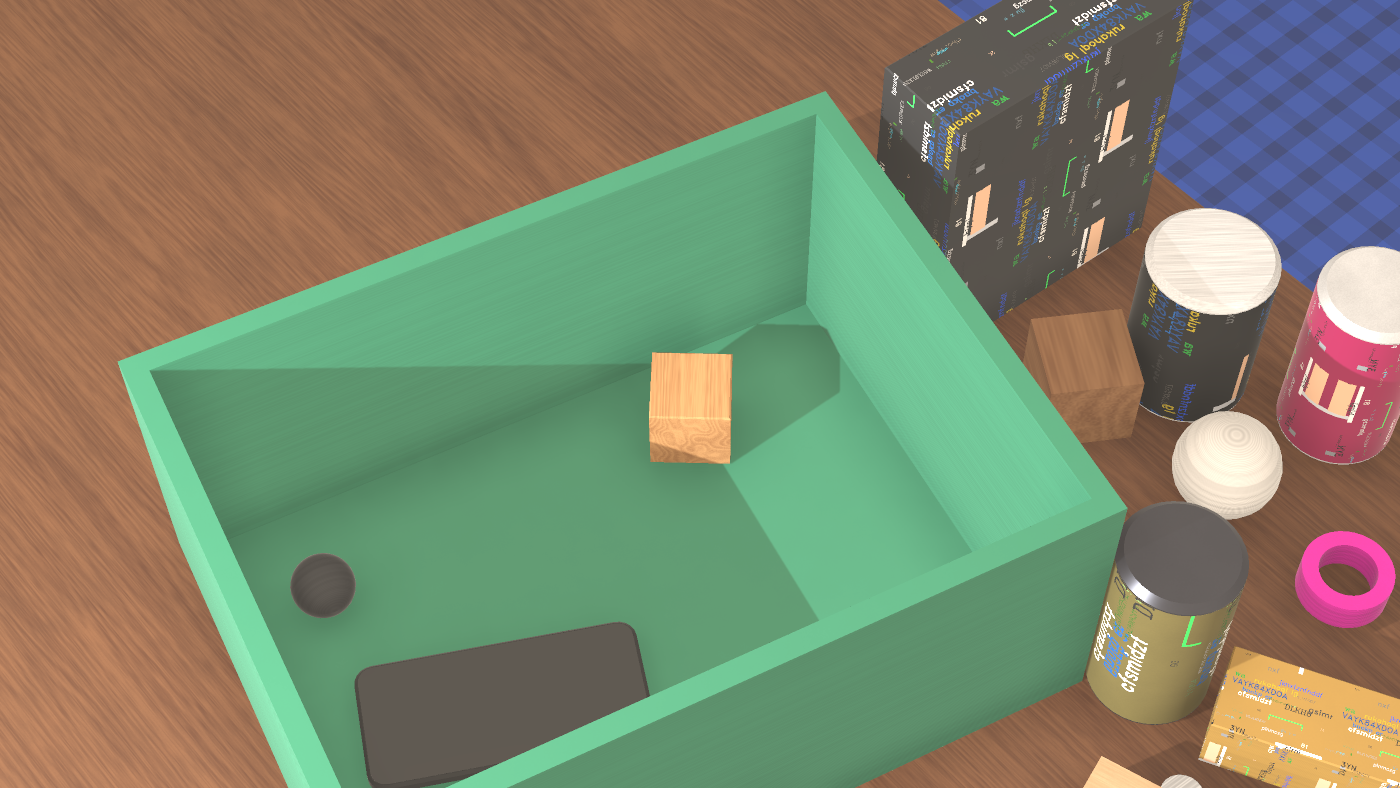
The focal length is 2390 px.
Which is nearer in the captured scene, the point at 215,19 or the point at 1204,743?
the point at 1204,743

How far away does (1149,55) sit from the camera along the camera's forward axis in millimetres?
1308

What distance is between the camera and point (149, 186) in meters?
1.477

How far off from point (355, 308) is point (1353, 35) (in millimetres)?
1771

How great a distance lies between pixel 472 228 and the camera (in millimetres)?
1237

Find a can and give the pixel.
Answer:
(1166,611)

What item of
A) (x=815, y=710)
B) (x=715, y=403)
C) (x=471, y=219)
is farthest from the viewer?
(x=471, y=219)

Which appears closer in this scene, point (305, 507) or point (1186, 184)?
point (305, 507)

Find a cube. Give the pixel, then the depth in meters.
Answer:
(690, 408), 1.320 meters

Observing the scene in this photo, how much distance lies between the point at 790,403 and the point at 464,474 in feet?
0.627

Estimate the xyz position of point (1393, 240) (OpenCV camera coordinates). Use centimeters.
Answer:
(73.2, -16.2, 252.5)

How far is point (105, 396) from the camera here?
54.52 inches

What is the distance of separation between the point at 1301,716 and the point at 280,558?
0.551 metres

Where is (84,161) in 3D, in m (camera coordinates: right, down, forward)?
(-0.383, -0.145, 1.489)

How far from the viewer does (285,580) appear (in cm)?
130.9

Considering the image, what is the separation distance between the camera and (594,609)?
1298mm

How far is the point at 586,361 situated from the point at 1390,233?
142.6cm

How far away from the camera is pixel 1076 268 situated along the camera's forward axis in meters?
1.436

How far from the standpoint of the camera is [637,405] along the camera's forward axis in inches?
54.18
